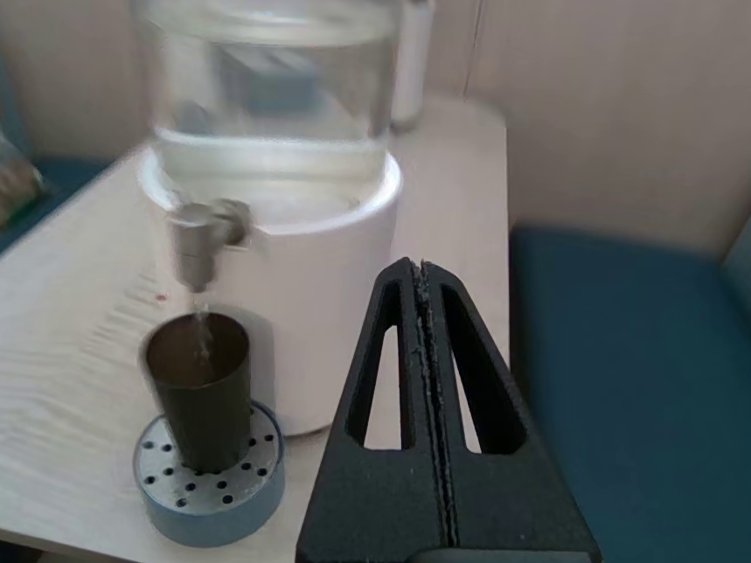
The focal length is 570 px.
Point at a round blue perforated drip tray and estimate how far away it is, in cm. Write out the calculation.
Location: (205, 496)
Edges: (138, 488), (286, 467)
Apparent size = sqrt((286 - 138)^2 + (488 - 467)^2) = 149 px
Physical size ≈ 11.5 cm
Distance = focal length * physical size / apparent size = 570 * 11.5 / 149 = 44.0 cm
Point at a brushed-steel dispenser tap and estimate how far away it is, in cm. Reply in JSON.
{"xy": [201, 237], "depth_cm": 33.9}
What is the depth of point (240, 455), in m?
0.458
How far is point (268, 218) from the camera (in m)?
0.394
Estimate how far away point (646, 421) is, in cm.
98.5
